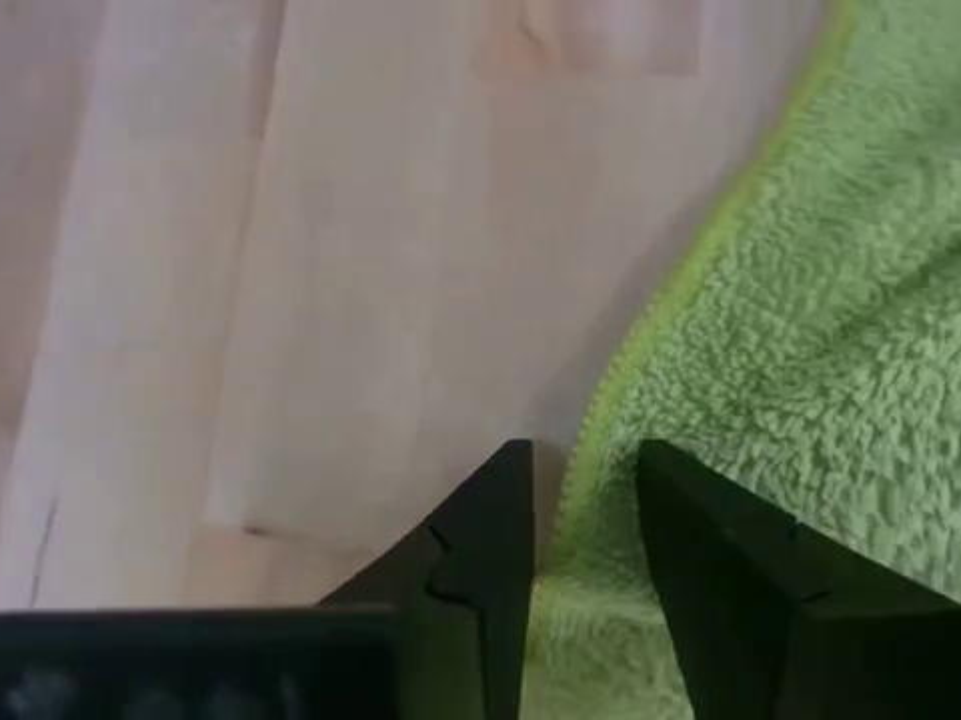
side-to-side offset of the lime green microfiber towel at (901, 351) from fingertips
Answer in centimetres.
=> Just about 4.4 cm to the right.
